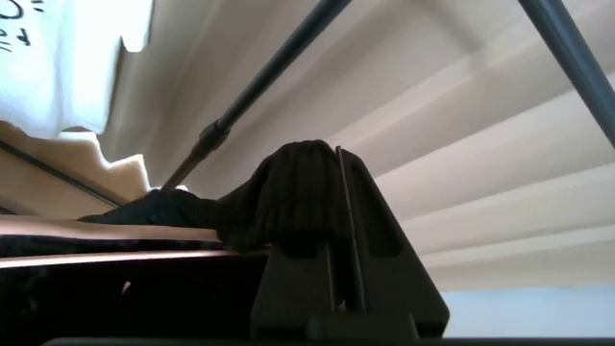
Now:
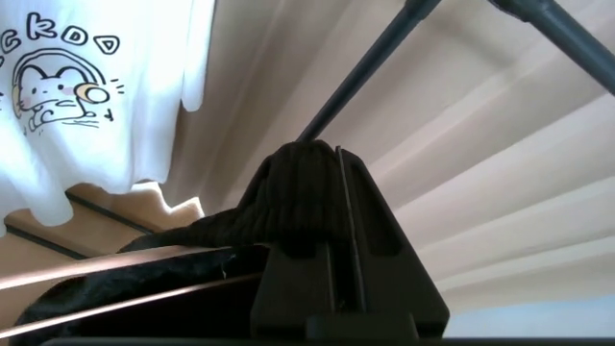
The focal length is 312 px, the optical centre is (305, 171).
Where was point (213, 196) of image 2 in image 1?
[159, 156]
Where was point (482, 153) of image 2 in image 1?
[438, 141]
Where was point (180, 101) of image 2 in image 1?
[120, 37]
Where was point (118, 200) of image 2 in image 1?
[45, 147]
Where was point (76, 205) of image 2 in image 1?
out of view
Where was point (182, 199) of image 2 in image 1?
[123, 155]
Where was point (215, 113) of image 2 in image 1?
[164, 61]
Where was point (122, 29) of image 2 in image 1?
out of view
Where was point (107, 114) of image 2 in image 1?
[21, 36]
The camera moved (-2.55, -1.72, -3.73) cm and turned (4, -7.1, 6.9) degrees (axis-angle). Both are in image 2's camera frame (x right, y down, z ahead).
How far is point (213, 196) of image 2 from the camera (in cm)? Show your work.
Same point in image 1: (159, 156)
Lens distortion: small
Without the rotation = (159, 156) rotated by (-4, 7.1, -6.9) degrees = (204, 193)
Shift in x = 204 - 213 = -9 px, too small to triangulate
Estimated depth: about 109.1 cm
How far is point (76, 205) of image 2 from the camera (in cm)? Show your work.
Same point in image 1: out of view, so can't triangulate
Estimated depth: about 103.1 cm
